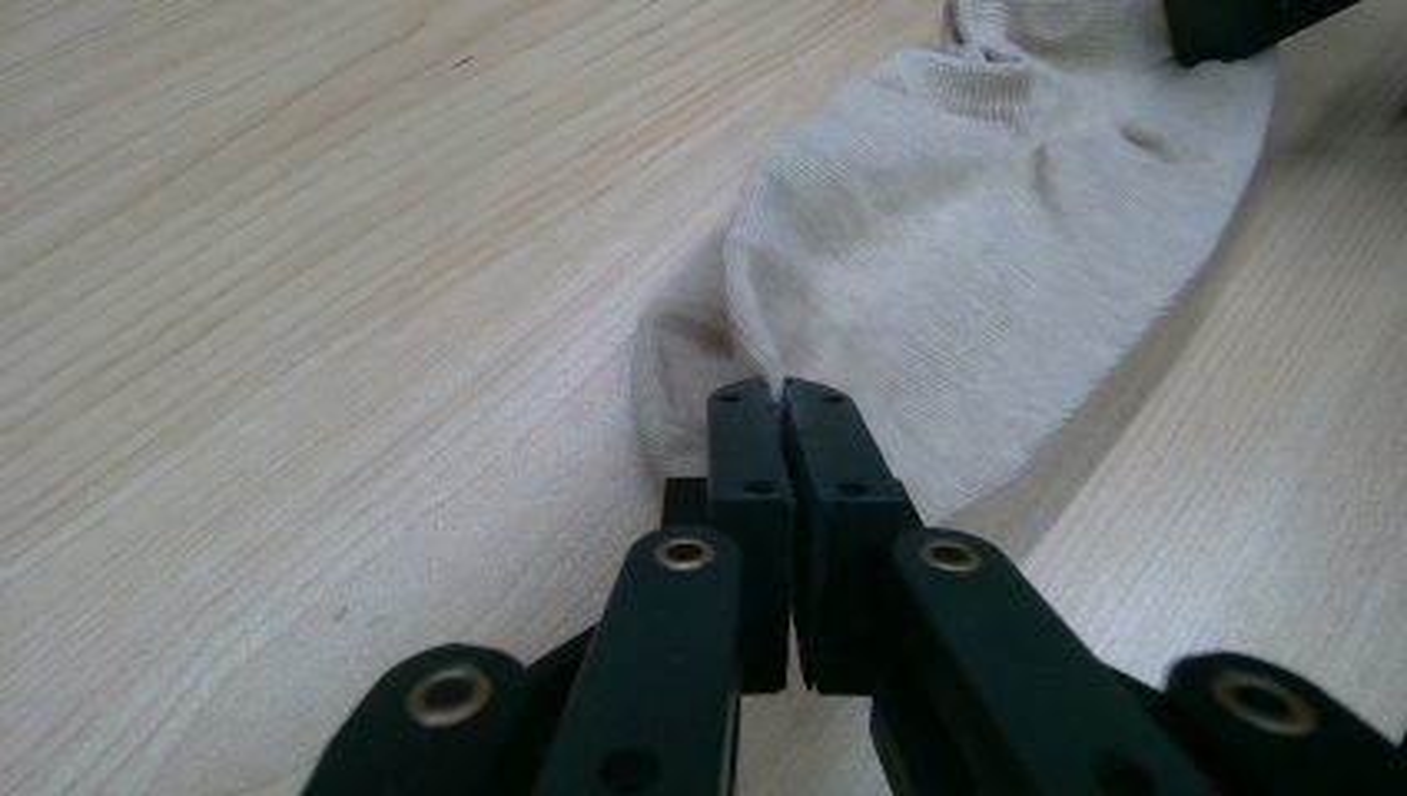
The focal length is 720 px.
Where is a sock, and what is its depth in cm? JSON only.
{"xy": [983, 213], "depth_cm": 16.8}
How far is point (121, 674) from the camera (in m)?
0.121
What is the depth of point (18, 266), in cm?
15.8
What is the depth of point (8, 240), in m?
0.161
